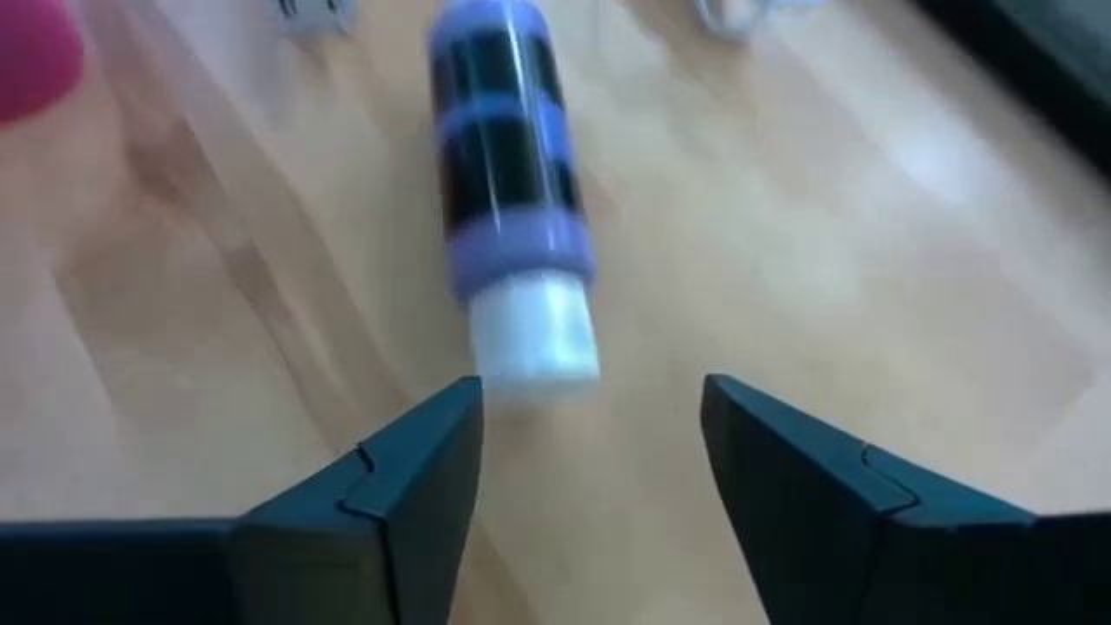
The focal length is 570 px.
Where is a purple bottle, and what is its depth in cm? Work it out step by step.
Location: (502, 191)
Endpoints: (443, 205), (578, 192)
Apparent size = sqrt((578 - 443)^2 + (205 - 192)^2) = 136 px
True size: about 3.0 cm
Distance = focal length * true size / apparent size = 570 * 3.0 / 136 = 12.6 cm
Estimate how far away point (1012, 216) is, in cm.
17.0
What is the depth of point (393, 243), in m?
0.148
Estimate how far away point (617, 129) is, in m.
0.167
